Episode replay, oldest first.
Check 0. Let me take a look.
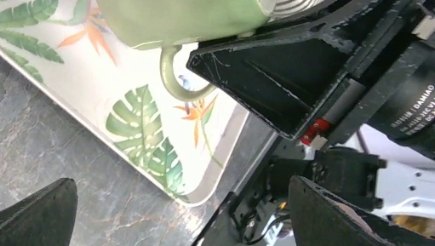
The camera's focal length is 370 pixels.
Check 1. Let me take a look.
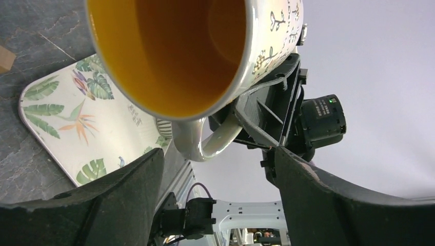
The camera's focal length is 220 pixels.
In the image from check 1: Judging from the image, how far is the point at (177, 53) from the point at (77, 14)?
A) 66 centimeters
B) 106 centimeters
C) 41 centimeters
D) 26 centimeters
C)
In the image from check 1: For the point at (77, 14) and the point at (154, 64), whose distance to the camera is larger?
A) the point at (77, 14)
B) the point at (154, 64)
A)
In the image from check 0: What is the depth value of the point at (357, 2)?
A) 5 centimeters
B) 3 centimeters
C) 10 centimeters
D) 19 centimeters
D)
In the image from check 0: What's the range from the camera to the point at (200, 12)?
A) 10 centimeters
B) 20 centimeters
B)
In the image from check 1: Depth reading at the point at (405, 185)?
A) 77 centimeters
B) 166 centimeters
A)
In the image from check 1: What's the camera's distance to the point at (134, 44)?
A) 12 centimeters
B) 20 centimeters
A)
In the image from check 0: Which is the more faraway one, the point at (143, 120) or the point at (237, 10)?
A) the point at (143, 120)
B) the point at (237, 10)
A)
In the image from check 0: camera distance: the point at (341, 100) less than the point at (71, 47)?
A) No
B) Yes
B)
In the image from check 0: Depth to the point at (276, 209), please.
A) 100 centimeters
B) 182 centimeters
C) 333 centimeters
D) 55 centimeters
D)
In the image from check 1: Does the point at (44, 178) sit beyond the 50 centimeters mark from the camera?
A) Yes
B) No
B)
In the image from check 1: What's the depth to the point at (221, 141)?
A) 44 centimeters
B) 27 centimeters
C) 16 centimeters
C)
